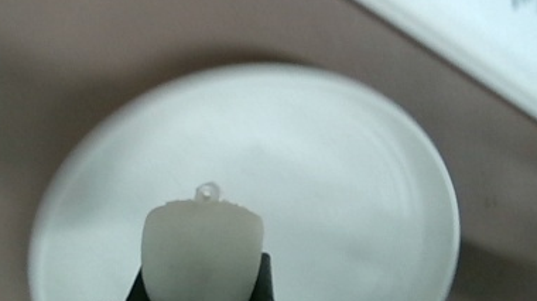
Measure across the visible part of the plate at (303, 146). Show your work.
Actual size ≈ 18.6 cm
Edge pixels: (43, 202), (455, 202)
Apparent size = 455 - 43 = 412 px
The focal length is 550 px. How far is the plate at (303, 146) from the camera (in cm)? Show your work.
Distance = focal length · actual size / apparent size = 550 · 18.6 / 412 = 24.8 cm
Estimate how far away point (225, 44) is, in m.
0.235
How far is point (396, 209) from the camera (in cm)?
26.4
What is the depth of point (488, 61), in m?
0.254
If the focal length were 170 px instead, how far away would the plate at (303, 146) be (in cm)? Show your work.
Distance = focal length · actual size / apparent size = 170 · 18.6 / 412 = 7.7 cm
